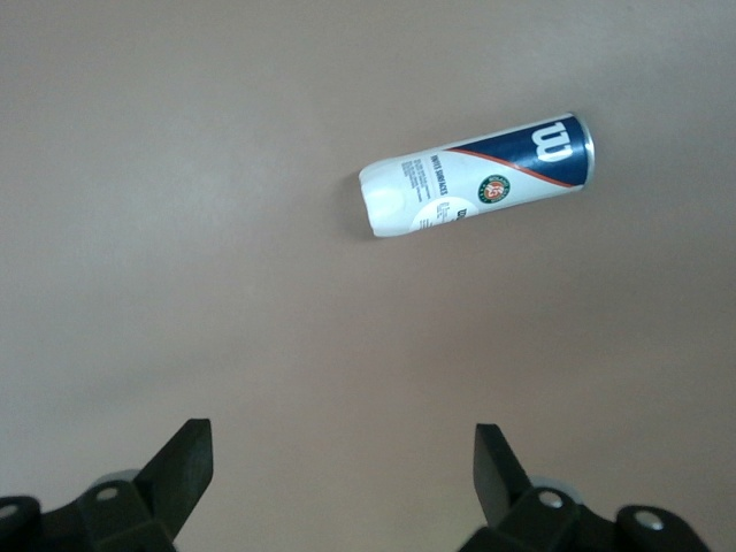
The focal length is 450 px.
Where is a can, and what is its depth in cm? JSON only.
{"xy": [543, 160], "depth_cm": 40.1}
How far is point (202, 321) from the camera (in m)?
0.519
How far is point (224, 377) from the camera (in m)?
0.539
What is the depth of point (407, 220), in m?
0.423
